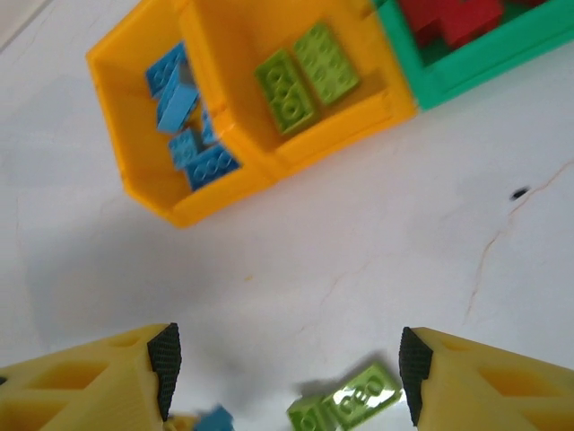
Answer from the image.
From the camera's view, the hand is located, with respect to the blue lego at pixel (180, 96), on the right.
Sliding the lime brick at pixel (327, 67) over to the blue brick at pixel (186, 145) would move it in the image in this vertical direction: down.
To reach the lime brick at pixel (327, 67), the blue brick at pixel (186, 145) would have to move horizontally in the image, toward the right.
